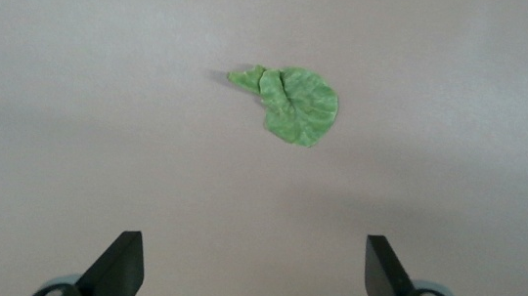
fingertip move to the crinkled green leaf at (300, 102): 3.8 centimeters right, then 4.4 centimeters up, then 34.1 centimeters forward
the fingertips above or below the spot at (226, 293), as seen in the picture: above
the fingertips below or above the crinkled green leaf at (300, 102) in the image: below
